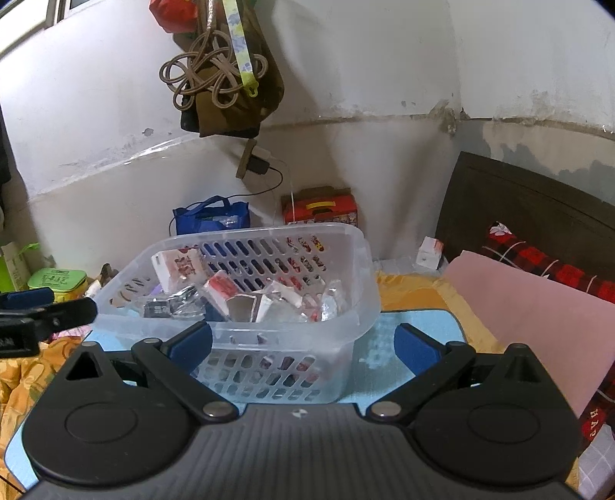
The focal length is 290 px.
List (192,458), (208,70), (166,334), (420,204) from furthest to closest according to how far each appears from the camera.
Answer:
(420,204) → (208,70) → (166,334) → (192,458)

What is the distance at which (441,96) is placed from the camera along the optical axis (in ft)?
2.998

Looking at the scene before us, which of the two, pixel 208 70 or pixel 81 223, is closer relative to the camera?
pixel 208 70

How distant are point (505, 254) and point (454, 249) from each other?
33.3 cm

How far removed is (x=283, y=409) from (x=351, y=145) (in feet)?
3.302

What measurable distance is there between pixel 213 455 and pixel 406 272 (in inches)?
43.80

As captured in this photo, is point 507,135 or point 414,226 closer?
point 507,135

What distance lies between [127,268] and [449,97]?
1211 millimetres

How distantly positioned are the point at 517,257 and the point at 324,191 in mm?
681

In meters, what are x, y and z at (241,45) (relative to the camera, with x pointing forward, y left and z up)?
(0.517, 0.146, 0.490)

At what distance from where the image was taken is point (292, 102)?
85.4 cm

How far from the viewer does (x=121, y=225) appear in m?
0.891

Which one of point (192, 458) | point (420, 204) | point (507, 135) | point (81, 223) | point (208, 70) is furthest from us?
point (420, 204)

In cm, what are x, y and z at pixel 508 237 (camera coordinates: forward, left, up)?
(72.1, -63.1, 6.2)

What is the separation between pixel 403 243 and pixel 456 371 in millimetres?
1172

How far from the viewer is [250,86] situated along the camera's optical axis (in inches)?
22.61

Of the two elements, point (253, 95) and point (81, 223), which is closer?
point (253, 95)

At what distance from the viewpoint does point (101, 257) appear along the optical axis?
3.013ft

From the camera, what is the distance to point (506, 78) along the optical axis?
656 millimetres

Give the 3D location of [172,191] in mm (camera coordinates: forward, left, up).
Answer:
(890, 450, 224)

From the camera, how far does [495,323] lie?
571 millimetres

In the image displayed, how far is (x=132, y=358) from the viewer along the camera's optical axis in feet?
0.249

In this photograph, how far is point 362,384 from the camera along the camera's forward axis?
0.909ft
